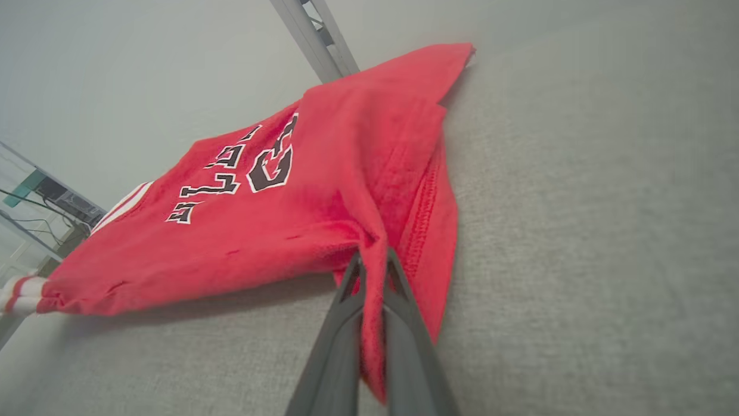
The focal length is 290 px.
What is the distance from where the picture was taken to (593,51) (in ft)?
0.580

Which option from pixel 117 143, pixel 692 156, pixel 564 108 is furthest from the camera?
pixel 117 143

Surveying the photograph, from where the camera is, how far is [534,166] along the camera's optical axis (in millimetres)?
133

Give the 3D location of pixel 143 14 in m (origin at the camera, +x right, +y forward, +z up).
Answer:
(-0.410, 0.539, 0.351)

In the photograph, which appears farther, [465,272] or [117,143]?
[117,143]

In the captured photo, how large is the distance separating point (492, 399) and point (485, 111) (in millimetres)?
161

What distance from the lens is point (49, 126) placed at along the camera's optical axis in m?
0.792

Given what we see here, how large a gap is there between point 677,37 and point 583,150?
0.096 meters

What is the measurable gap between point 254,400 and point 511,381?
0.101 m

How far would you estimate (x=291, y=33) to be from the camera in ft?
1.720

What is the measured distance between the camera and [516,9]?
0.439m

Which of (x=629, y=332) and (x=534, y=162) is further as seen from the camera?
(x=534, y=162)

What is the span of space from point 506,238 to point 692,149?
0.073 metres

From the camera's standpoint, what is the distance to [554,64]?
18.7cm

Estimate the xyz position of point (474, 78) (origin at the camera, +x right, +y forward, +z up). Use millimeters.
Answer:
(77, 224, 96)

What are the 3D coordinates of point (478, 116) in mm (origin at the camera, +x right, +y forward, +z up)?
(67, 184, 56)

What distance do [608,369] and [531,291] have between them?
1.14 inches

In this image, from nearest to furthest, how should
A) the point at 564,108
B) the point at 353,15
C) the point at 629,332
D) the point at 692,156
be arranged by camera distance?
the point at 629,332 < the point at 692,156 < the point at 564,108 < the point at 353,15

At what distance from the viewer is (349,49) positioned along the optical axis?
531 millimetres

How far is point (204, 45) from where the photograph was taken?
22.23 inches

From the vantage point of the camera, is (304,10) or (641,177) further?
(304,10)

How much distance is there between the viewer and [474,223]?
0.412 feet

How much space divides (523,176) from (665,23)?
0.447 feet
